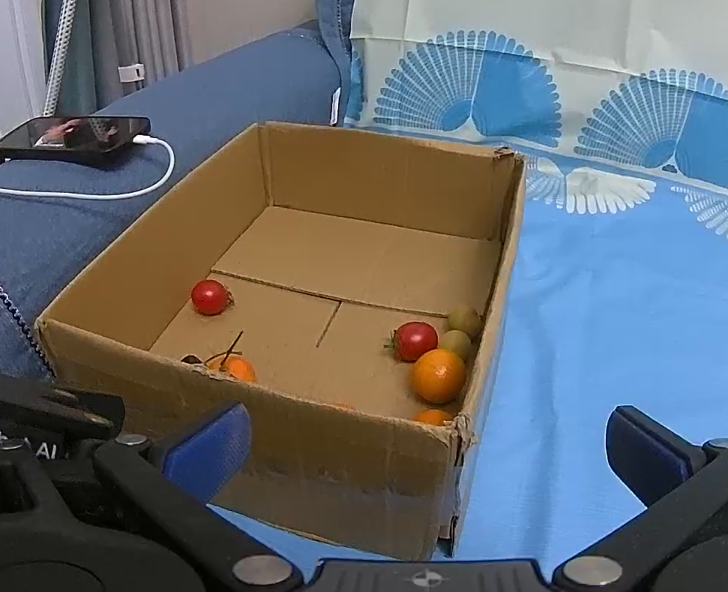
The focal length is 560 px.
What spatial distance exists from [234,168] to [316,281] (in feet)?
0.472

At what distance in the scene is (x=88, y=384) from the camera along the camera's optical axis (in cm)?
33.7

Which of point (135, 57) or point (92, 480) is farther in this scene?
point (135, 57)

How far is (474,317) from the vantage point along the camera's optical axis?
448 millimetres

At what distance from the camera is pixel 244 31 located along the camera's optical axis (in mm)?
1069

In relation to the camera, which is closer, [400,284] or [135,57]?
[400,284]

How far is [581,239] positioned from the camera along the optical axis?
606mm

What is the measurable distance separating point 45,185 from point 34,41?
2.655 feet

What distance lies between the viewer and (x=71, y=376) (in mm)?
340

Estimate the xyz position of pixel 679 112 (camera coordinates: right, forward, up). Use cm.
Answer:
(43.0, 65.6, 25.3)

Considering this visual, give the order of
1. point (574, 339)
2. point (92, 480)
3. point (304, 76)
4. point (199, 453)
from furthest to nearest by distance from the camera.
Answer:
1. point (304, 76)
2. point (574, 339)
3. point (199, 453)
4. point (92, 480)

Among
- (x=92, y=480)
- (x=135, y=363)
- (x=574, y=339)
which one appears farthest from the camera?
(x=574, y=339)

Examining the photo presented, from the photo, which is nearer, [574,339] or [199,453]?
[199,453]

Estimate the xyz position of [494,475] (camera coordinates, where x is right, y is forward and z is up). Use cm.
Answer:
(9.1, 38.0, -12.9)

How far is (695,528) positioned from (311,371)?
0.388 metres

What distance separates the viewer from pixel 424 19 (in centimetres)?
73.4

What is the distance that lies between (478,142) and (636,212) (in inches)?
10.03

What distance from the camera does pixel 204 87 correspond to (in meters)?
0.616

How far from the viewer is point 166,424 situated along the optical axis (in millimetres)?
329

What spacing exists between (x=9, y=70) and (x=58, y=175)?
824 millimetres

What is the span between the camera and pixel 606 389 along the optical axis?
0.435m

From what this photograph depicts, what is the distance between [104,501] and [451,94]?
773 mm

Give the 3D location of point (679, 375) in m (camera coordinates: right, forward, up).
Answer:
(0.277, 0.439, -0.073)
